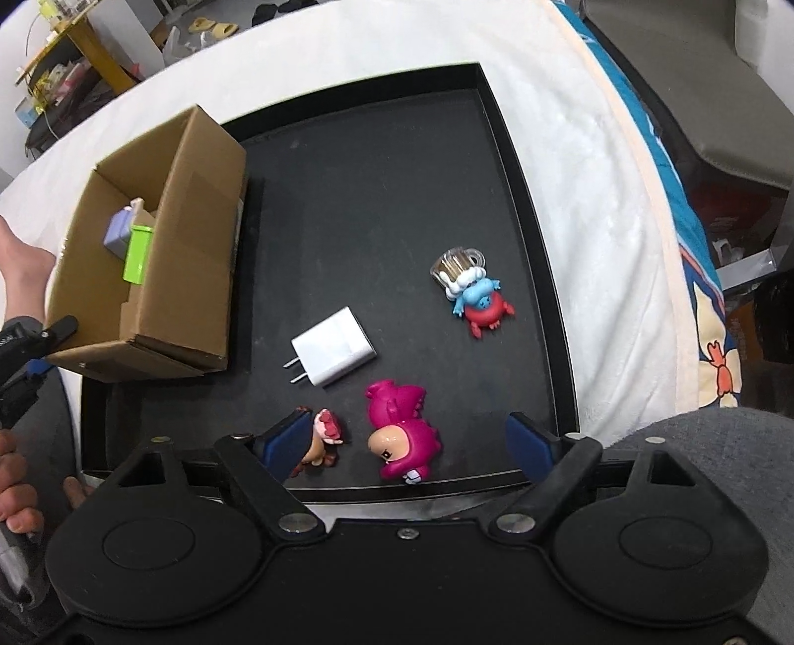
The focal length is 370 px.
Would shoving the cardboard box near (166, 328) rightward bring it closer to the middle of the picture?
yes
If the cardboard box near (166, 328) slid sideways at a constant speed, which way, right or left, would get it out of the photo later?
right
